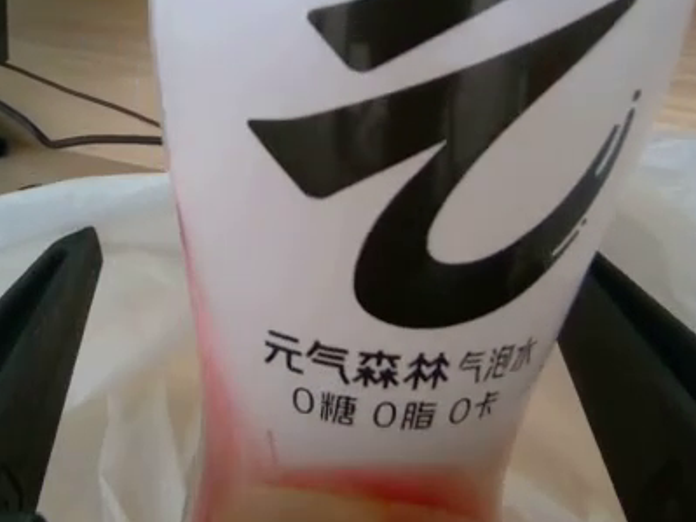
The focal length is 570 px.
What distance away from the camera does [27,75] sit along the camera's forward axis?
1.479 feet

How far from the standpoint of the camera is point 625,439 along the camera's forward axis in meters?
0.10

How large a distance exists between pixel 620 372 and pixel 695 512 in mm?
23

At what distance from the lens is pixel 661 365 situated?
91mm

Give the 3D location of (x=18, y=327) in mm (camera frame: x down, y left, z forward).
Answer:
(11, 52, 85)

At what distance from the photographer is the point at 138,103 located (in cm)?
43.9

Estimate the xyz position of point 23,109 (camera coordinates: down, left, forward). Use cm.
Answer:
(-13.3, 28.3, 46.9)

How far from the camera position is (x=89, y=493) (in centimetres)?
15.0

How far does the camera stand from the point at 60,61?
0.43 m

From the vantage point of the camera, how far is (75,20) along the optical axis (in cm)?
41.7

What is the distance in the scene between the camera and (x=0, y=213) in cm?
11.5

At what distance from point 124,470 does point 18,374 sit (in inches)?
3.59

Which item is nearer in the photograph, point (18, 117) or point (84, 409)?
point (84, 409)

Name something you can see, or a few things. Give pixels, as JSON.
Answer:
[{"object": "bottle", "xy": [400, 233]}]

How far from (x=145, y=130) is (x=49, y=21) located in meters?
0.11

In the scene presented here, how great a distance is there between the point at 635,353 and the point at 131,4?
0.42m

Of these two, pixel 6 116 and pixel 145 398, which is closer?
pixel 145 398

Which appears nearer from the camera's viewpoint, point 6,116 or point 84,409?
point 84,409
